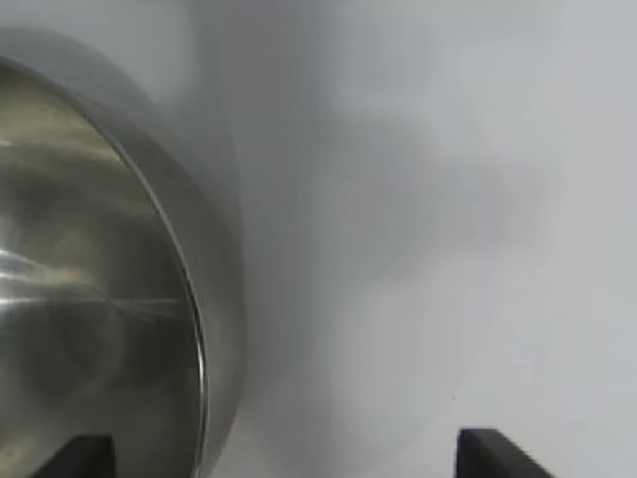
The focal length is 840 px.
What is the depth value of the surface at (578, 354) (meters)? Maybe 0.297m.
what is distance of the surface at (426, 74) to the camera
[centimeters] Its depth is about 31.2cm.
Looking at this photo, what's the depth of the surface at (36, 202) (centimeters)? The camera is 36.4cm from the surface at (36, 202).
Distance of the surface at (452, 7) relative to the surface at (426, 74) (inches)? That's roughly 1.0in.
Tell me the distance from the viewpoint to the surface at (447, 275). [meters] The surface at (447, 275) sits about 0.312m away.
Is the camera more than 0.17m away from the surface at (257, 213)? Yes.
